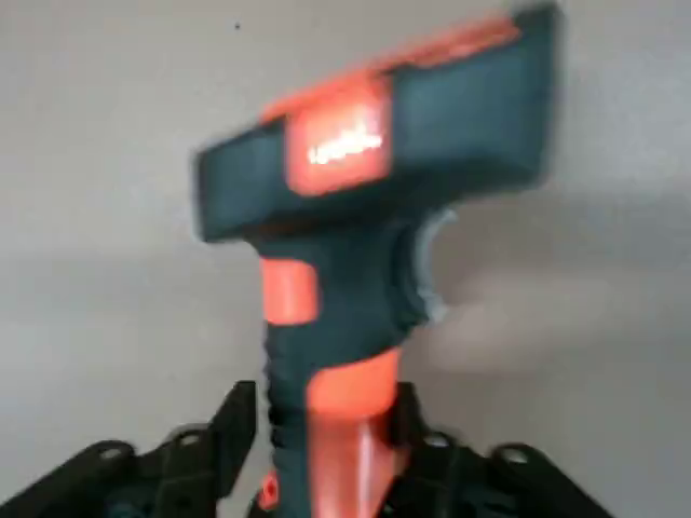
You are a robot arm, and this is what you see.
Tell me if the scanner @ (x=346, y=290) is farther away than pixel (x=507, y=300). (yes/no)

No

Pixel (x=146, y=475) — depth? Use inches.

Roughly 3.8 in from the viewpoint.

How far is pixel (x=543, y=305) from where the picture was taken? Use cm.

About 16.0 cm from the camera.

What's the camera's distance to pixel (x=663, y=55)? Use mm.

142 mm or so.

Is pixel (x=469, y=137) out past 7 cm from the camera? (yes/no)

Yes

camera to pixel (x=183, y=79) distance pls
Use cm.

It's 17.0 cm away.

